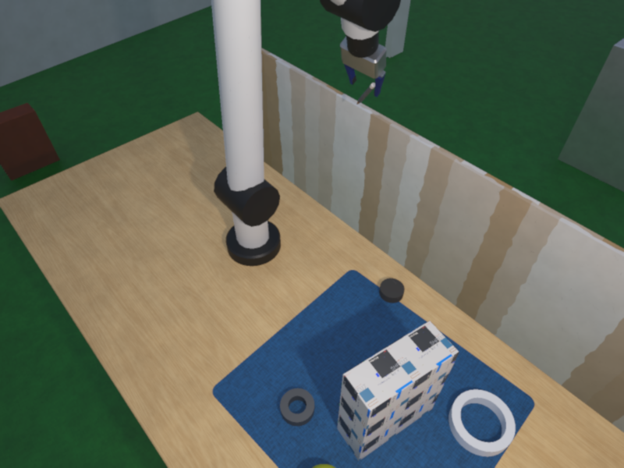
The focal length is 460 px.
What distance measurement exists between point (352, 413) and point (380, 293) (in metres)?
0.34

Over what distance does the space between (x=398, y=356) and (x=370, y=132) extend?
2.437 feet

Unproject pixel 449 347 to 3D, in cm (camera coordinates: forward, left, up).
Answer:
(67.0, -20.1, -16.5)

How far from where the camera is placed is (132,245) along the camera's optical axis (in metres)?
1.08

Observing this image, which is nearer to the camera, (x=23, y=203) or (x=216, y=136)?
(x=23, y=203)

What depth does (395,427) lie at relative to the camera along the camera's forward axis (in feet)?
2.46

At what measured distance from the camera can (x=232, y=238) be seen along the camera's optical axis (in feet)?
3.45

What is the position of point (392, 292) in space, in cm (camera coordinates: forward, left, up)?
(96.6, -17.0, -12.4)

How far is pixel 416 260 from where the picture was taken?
1381 millimetres

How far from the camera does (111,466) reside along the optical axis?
1425 mm

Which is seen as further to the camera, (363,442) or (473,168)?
(473,168)

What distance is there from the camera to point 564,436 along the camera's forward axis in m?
0.79

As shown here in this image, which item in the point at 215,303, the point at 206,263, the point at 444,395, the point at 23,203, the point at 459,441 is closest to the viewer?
the point at 459,441

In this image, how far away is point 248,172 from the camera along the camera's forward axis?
0.88 m

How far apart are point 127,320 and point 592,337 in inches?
39.92

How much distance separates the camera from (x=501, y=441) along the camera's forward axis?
29.89 inches

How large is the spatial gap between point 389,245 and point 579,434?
0.76 m
